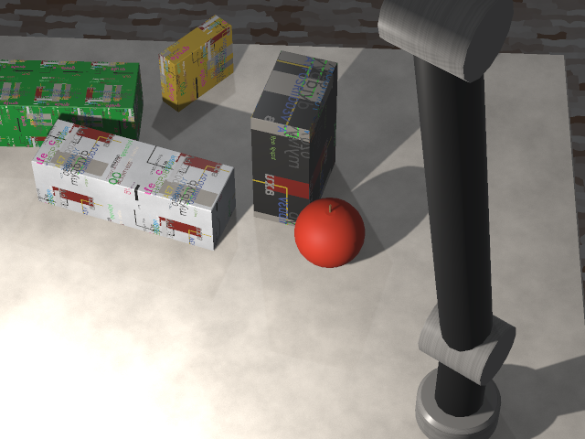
distant one of pixel x=479, y=207, the box at x=293, y=136 = The box at x=293, y=136
measured depth of pixel x=346, y=16 = 10.1 ft
depth of pixel x=41, y=217 = 5.9 ft
pixel x=34, y=33 vs pixel x=124, y=165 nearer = Pixel x=124, y=165
sensor-to-pixel x=170, y=144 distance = 6.1 ft
